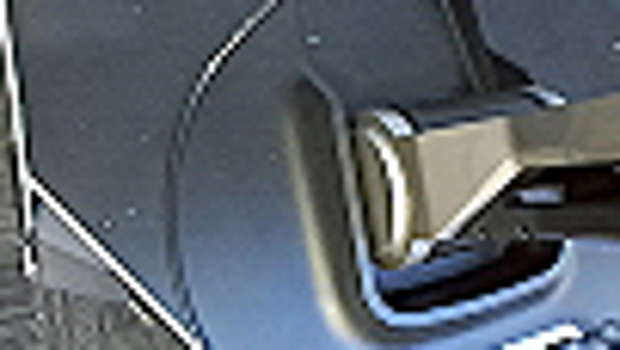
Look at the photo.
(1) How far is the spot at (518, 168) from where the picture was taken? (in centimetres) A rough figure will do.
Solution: Looks like 31 cm.
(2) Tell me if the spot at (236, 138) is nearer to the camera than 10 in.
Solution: no
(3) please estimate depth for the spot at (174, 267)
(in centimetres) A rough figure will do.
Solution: The spot at (174, 267) sits about 40 cm away.
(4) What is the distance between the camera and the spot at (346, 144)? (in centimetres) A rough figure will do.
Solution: I'd estimate 42 cm.
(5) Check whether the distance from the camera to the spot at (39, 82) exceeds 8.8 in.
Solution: yes
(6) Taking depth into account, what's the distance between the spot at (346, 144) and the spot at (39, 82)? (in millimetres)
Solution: Close to 225 mm.
